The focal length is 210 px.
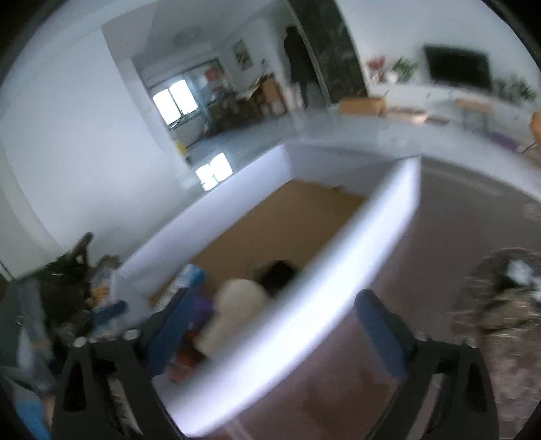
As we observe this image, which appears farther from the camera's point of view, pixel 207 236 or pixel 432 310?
pixel 207 236

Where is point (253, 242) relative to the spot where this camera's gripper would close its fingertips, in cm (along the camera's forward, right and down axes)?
(23.8, -3.6, -1.8)

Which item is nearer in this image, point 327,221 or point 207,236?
point 327,221

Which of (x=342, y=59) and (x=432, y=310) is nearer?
(x=432, y=310)

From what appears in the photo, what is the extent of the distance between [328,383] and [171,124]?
4.824 m

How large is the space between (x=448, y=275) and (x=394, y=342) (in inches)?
7.45

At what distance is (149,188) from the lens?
150.4 cm

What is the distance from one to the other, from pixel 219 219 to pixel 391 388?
400 millimetres

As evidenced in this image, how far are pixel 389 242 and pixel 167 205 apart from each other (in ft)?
5.928

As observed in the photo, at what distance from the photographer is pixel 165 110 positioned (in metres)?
3.447

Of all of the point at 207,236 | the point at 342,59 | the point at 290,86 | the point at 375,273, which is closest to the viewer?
the point at 375,273

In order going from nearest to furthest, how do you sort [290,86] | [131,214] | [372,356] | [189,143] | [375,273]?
[372,356], [375,273], [131,214], [290,86], [189,143]

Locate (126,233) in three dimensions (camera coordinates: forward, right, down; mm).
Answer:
(1482, -1276, 12)

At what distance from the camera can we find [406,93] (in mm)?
1796

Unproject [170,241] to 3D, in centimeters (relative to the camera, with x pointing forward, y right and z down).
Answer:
(36.6, -19.8, 1.8)

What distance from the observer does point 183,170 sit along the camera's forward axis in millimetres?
2629

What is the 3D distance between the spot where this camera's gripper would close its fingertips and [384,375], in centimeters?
14.0

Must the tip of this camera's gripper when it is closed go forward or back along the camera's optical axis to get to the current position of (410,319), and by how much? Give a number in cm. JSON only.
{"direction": "forward", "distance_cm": 3.7}

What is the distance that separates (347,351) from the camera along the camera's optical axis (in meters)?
0.171

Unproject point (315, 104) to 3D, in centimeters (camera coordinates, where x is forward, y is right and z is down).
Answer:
(318.9, 75.3, -230.5)

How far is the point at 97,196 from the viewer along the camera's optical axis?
1223 mm

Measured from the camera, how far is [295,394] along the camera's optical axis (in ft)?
0.511

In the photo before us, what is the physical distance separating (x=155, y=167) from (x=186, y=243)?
1.469m

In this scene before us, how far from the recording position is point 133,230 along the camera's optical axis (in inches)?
59.71

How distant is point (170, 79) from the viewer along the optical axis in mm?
3154

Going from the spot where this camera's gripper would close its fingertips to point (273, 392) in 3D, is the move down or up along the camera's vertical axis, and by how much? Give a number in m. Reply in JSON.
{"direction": "down", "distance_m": 0.125}

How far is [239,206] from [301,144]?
188 mm
